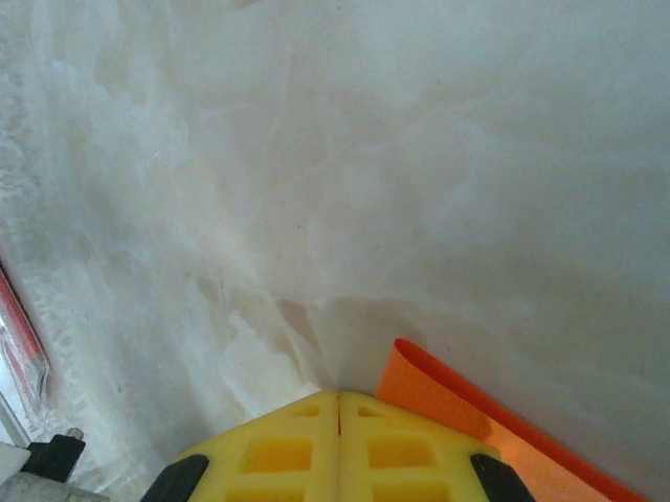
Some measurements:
Q1. How much more distant from the viewpoint is the spot at pixel column 143, row 104 than the spot at pixel column 244, row 96? Answer in cm.
A1. 2.9 centimeters.

Q2. what is distance of the spot at pixel column 97, row 221 to the camera
Answer in cm.
A2. 16.5 centimeters.

Q3. Estimate the true distance between the spot at pixel column 425, row 295 and the spot at pixel column 244, row 96. Answer in cm.
A3. 5.9 centimeters.

Q4. Camera-to-spot at pixel column 177, row 389 range? Answer in cm.
A4. 15.3 centimeters.

Q5. How far from the camera would you say the spot at pixel column 425, row 295 is? Answer in cm.
A5. 7.3 centimeters.

Q6. Please tell me the depth of the spot at pixel column 326, row 272 as seen from the camera. Answer in cm.
A6. 8.8 centimeters.

Q7. Say the depth of the spot at pixel column 325, row 128. Answer in cm.
A7. 7.9 centimeters.

Q8. What's the as-the-crow-flies distance from the spot at pixel column 97, row 221 to the spot at pixel column 177, row 389? Answer in cm.
A8. 7.5 centimeters.

